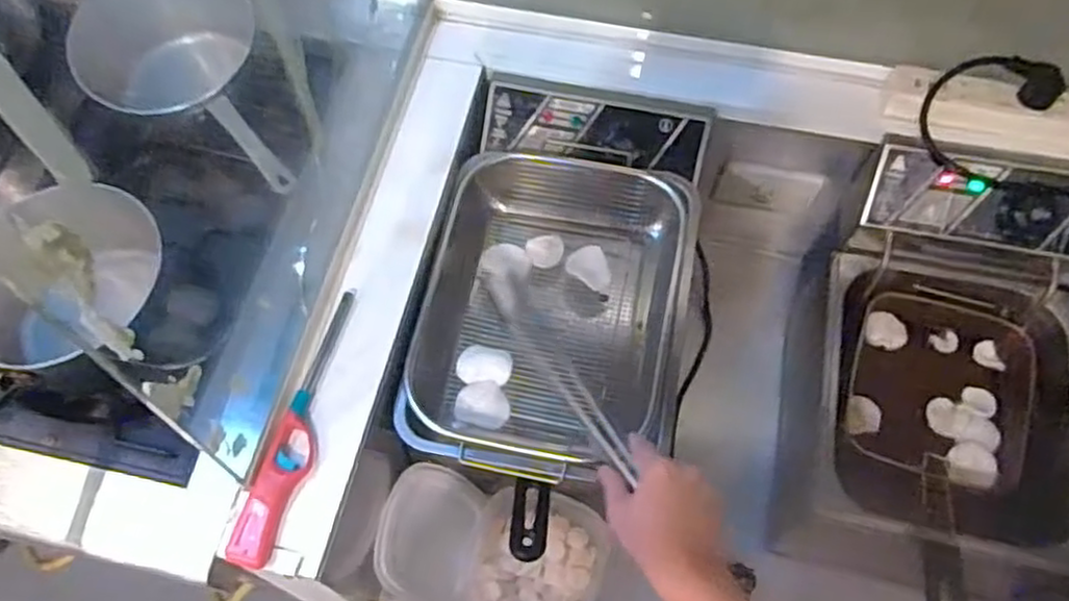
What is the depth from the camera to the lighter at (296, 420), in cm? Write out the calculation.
Opposite edges: (354, 293), (238, 567)
Physical span across the line of sight: about 26.9 cm
Apparent span = sqrt((354 - 238)^2 + (567 - 293)^2) = 298 px
Focal length: about 730 px
Distance = focal length * physical span / apparent span = 730 * 26.9 / 298 = 65.9 cm
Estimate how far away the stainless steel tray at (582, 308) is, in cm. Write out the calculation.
Opposite edges: (586, 160), (529, 480)
Physical span across the line of sight: about 33.8 cm
Apparent span = sqrt((586 - 529)^2 + (480 - 160)^2) = 325 px
Distance = focal length * physical span / apparent span = 730 * 33.8 / 325 = 75.9 cm
